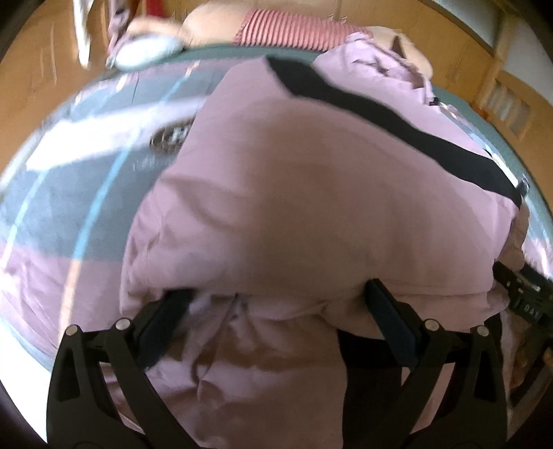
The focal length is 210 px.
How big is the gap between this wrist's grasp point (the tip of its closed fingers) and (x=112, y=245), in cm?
14.3

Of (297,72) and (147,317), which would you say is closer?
(147,317)

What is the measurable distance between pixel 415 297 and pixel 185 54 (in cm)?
82.4

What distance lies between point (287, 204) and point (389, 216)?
0.053 meters

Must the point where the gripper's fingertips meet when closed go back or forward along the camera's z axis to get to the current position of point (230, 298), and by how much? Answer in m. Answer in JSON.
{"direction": "back", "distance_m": 0.029}

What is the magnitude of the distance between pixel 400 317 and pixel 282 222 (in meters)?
0.064

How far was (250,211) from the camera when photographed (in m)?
0.086

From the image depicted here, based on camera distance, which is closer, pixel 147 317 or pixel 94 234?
pixel 147 317

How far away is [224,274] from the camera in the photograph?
0.084m

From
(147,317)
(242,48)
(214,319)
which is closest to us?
(147,317)

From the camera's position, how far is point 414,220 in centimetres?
9.8

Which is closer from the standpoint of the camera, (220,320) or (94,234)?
(220,320)

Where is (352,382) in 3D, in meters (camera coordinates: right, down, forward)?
(0.041, 0.088, 0.085)

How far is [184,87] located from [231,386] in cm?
44.2

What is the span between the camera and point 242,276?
3.35 inches

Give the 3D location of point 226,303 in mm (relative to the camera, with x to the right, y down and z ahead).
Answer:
(-25, 42, 100)

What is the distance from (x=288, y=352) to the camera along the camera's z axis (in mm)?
93

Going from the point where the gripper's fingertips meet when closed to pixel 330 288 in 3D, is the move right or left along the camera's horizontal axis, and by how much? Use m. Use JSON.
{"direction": "right", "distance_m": 0.025}

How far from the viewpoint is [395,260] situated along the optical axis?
0.098 m

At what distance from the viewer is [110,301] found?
118 millimetres

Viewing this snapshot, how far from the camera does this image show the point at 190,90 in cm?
31.1

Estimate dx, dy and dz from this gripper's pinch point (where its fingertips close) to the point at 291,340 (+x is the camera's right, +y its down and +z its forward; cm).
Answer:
(0.8, 2.8, -3.3)

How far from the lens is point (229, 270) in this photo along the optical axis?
8.4 cm

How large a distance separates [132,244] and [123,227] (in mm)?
79

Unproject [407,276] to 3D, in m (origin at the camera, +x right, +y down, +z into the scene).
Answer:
(0.072, 0.031, 0.098)

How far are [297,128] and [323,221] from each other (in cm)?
5.1

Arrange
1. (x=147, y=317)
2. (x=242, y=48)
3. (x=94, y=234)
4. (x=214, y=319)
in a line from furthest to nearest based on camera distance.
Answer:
(x=242, y=48), (x=94, y=234), (x=214, y=319), (x=147, y=317)
